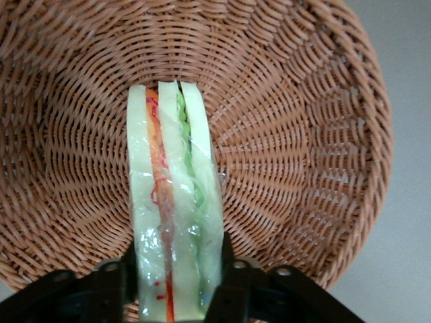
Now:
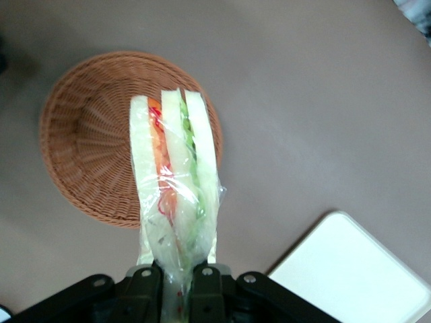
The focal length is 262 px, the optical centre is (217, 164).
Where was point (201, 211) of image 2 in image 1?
moved
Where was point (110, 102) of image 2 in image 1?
[126, 66]
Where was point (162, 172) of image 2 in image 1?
moved
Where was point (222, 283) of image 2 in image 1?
on the gripper
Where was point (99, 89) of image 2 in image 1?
[104, 31]
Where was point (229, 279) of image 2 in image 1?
on the gripper
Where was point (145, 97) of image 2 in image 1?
moved
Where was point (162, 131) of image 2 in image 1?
moved
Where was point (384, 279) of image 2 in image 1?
out of view
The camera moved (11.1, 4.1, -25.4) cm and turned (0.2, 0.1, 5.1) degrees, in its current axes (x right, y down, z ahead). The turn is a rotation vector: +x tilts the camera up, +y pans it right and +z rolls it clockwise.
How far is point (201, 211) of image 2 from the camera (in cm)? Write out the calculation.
Same point in image 1: it moved, so can't triangulate
Depth ~ 13.0 cm
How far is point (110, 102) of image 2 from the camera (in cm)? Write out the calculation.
Same point in image 1: (126, 66)
Lens distortion: small
With the camera's turn undone = (126, 66) rotated by (-0.2, -0.1, -5.1) degrees = (117, 75)
Disparity in y = 75 - 102 = -27 px
Pixels from centre = 75 - 164 = -89 px
Depth = (focal length * move down - pixels from centre * move ahead) / disparity = (262 * 4.1 - (-89) * (-25.4)) / (-27) = (1074.2 - 2260.6) / (-27) = -1186.4 / (-27) = 43.9 cm
